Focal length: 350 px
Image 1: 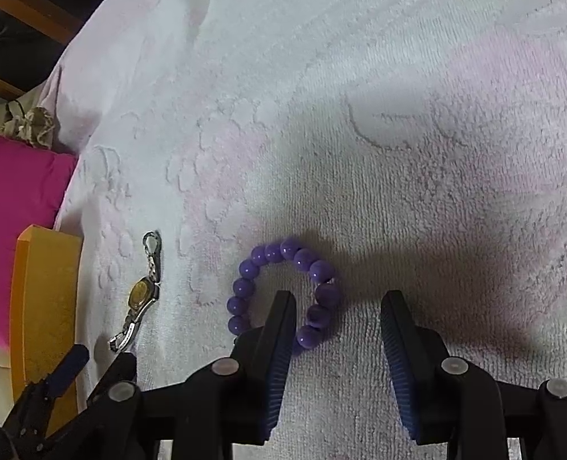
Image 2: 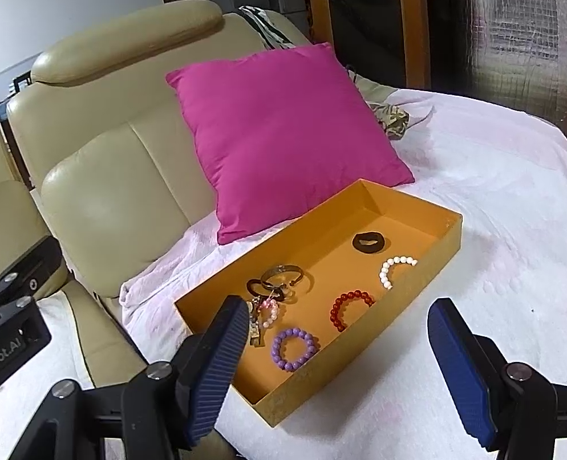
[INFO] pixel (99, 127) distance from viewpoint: 0.650m
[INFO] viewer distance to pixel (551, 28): 0.688m
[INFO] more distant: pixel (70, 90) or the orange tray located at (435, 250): pixel (70, 90)
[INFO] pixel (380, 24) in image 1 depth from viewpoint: 0.146m
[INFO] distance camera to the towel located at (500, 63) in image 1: 0.105m
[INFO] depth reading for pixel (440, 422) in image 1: 0.060m
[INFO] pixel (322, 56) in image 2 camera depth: 0.693m
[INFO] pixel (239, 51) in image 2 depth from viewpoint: 0.859m
